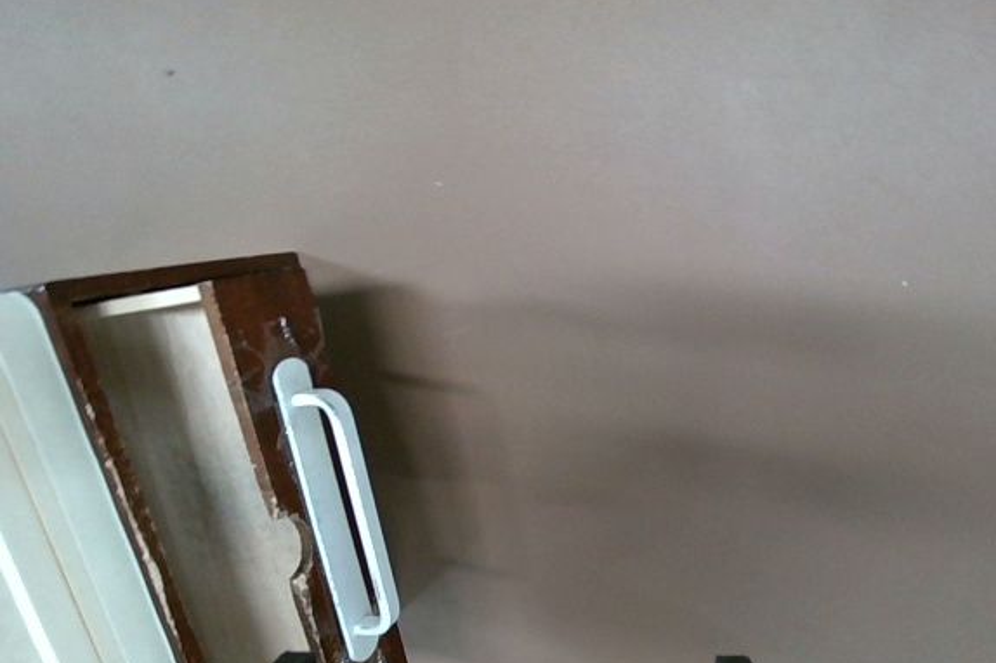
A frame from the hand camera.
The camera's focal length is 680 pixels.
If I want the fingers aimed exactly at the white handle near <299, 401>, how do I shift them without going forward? left 14.6 centimeters / up 2.0 centimeters
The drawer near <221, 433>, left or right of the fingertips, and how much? left 23.4 centimeters
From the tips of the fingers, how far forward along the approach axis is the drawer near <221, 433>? approximately 32.9 centimeters
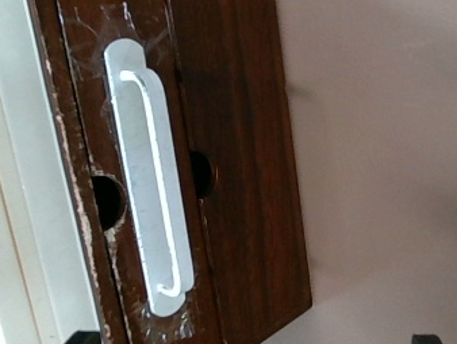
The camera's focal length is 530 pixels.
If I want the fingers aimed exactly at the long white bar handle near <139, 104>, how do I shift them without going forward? left 9.5 centimeters / up 4.7 centimeters
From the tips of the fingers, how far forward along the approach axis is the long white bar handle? approximately 21.9 centimeters
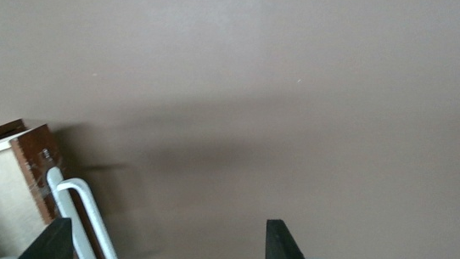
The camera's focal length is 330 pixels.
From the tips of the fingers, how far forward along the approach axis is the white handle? approximately 23.2 centimeters
